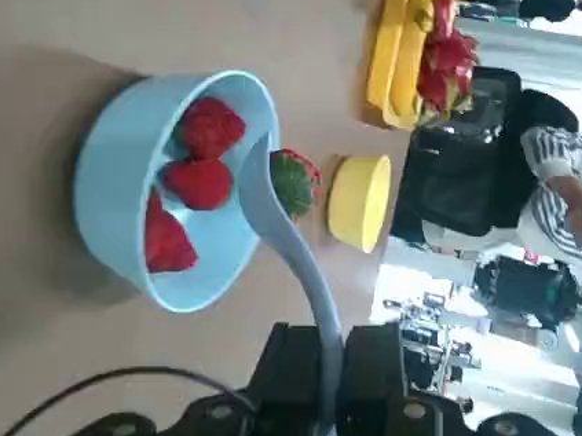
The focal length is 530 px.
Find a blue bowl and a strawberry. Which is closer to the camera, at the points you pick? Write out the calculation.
Blue bowl: pixel (128, 145), depth ~ 21.1 cm
Strawberry: pixel (202, 183), depth ~ 27.8 cm
Comparison: 21.1 < 27.8
Closer to the camera: blue bowl
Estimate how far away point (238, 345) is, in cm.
44.3
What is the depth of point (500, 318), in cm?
252.9
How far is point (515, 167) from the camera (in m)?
1.57
